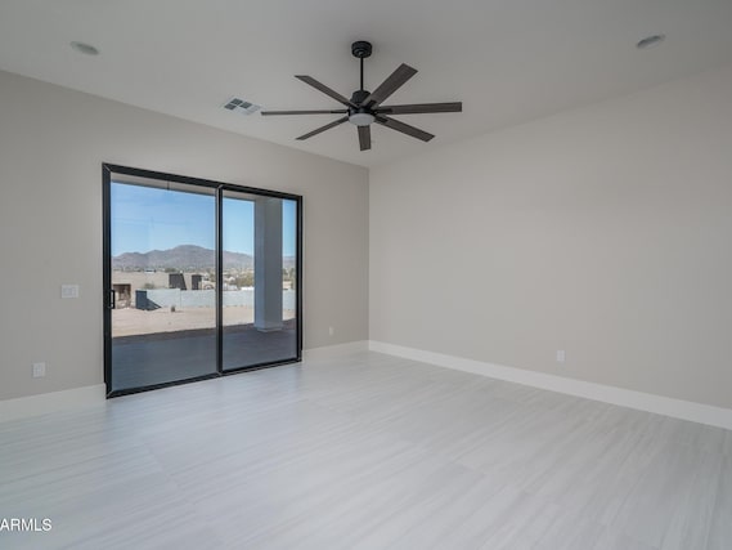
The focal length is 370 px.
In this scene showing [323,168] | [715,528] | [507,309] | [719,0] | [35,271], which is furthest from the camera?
[323,168]

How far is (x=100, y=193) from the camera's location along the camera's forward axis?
3.84m

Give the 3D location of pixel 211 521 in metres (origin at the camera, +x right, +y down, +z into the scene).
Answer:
(-0.83, 1.32, 1.99)

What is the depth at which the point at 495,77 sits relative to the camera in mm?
3371

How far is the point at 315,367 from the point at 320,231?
205cm

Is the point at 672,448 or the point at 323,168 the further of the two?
the point at 323,168

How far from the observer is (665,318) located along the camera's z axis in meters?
3.44

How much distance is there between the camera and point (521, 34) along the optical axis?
2.75 m

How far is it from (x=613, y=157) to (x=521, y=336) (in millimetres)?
2168

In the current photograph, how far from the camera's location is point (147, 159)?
13.5 feet

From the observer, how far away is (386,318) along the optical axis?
609 centimetres

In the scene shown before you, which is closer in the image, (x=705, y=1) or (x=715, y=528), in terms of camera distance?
(x=715, y=528)

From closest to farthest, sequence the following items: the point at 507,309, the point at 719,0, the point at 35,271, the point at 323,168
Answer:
the point at 719,0 → the point at 35,271 → the point at 507,309 → the point at 323,168

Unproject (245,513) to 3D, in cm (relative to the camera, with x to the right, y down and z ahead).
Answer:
(-67, 132, 205)

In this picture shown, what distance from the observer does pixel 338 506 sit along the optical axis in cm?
210

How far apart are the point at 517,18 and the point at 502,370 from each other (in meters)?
3.67

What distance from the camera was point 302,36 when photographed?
2.80 meters

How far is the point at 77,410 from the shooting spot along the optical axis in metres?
3.57

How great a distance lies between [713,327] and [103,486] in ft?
15.9

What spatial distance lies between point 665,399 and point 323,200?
15.7 feet

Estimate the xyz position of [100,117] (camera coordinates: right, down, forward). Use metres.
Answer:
(-2.73, -1.62, 3.83)

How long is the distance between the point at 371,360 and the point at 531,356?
2263 millimetres

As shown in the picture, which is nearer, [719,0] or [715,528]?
[715,528]
